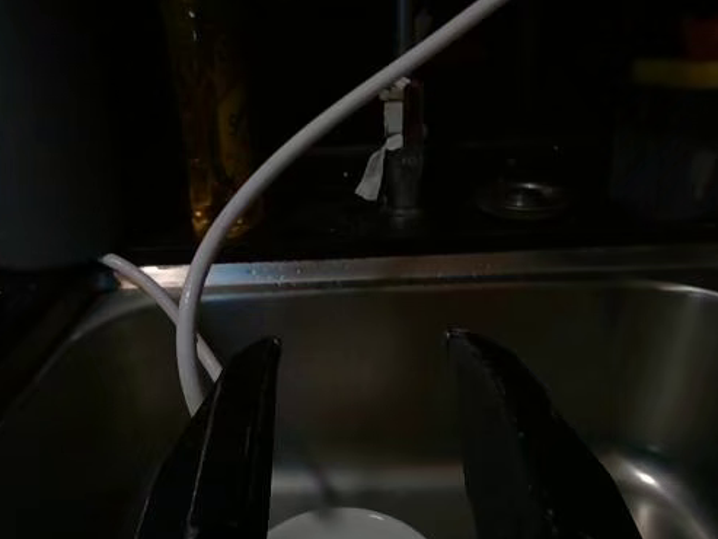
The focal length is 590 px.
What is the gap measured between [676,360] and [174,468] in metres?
0.471

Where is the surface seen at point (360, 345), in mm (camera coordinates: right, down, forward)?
(1, 61, 473)

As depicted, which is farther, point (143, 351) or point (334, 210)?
point (334, 210)

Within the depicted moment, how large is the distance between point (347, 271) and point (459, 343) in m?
0.363

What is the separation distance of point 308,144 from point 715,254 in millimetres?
331

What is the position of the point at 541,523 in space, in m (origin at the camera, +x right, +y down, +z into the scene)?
(0.021, 0.029, 0.068)

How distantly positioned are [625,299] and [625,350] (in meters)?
0.042

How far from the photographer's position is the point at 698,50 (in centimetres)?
44.4

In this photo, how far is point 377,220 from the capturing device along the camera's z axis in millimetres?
500

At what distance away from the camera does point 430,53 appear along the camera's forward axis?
1.153 ft

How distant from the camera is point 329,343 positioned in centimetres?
47.1

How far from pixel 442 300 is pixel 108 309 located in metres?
0.255

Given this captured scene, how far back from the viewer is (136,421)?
0.444 m

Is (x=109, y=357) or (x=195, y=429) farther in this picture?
(x=109, y=357)

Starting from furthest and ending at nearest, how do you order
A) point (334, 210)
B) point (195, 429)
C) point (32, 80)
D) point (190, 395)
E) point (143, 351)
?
point (334, 210) > point (143, 351) > point (32, 80) > point (190, 395) > point (195, 429)

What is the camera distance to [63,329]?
404mm

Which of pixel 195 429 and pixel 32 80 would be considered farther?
pixel 32 80

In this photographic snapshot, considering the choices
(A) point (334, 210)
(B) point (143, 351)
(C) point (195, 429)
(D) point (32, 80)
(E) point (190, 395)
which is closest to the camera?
(C) point (195, 429)

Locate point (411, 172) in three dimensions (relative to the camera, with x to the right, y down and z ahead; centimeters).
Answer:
(3.9, -7.4, 45.2)

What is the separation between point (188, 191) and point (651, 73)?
1.241 feet

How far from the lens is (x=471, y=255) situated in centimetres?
46.9

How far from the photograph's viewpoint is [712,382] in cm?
44.6

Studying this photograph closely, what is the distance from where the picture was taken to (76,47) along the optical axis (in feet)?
1.284
